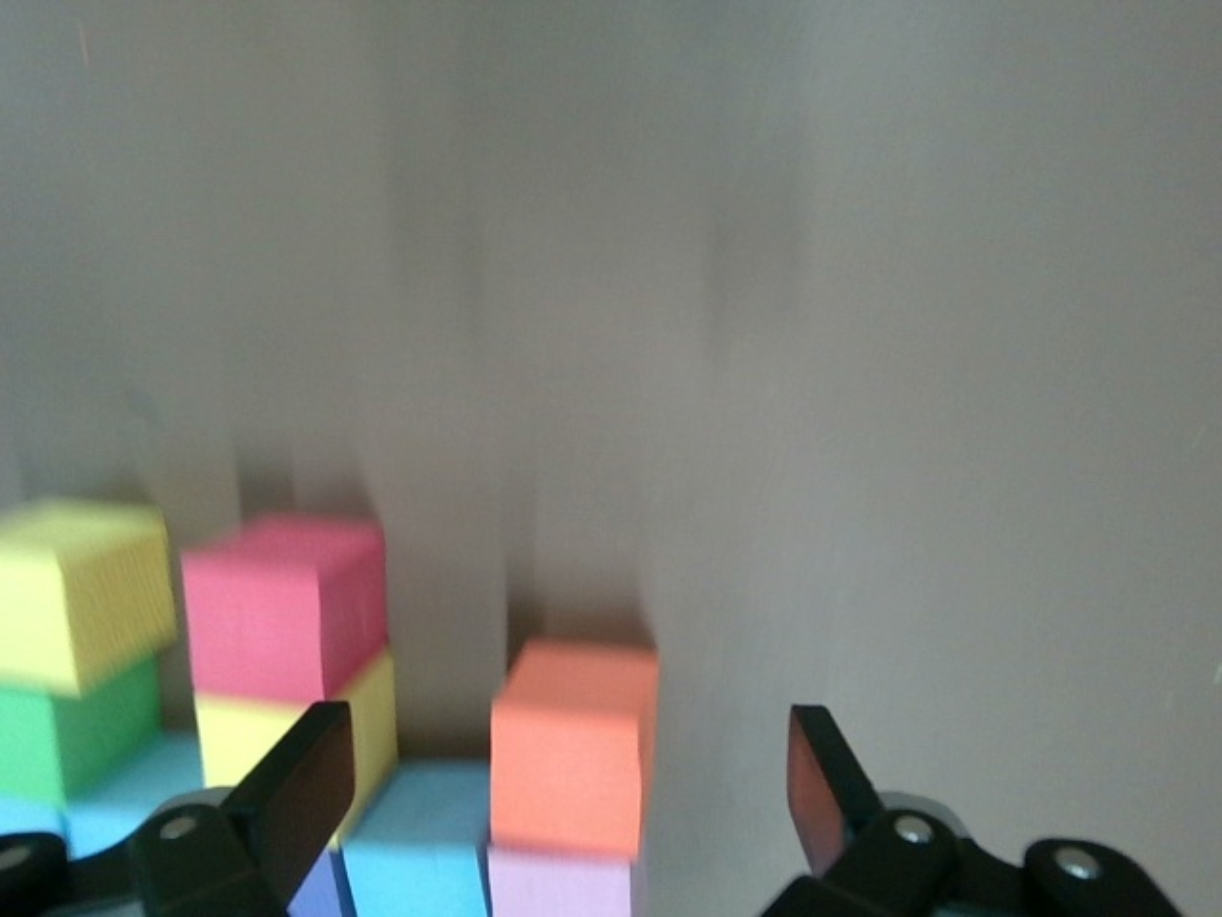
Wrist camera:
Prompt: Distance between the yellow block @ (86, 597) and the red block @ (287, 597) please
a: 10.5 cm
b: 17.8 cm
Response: a: 10.5 cm

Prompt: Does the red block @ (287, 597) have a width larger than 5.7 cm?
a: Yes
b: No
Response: a: Yes

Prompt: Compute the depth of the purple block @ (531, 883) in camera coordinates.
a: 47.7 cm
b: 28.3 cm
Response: b: 28.3 cm

